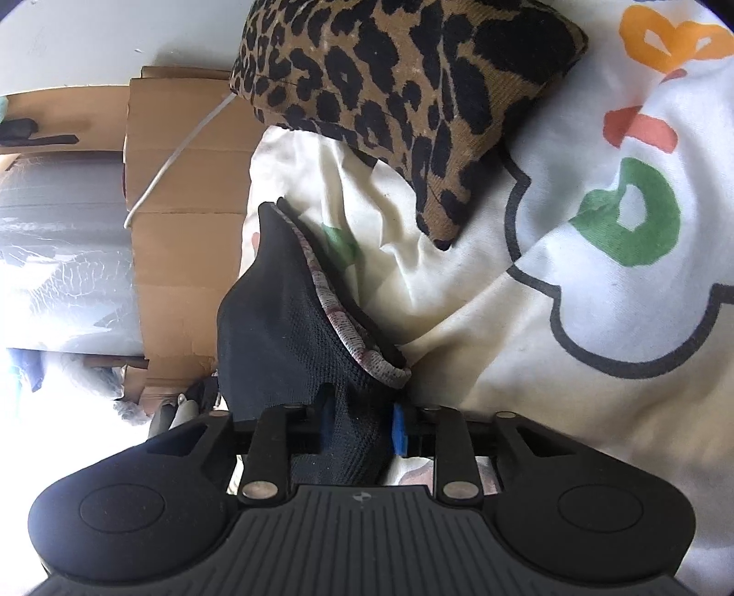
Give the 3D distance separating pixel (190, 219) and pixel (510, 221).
approx. 21.3 inches
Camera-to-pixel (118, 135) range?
approx. 22.4 inches
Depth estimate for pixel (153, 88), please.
approx. 11.8 inches
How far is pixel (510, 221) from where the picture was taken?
approx. 4.1 inches
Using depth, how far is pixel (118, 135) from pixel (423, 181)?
approx. 32.8 inches
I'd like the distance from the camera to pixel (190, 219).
approx. 19.9 inches
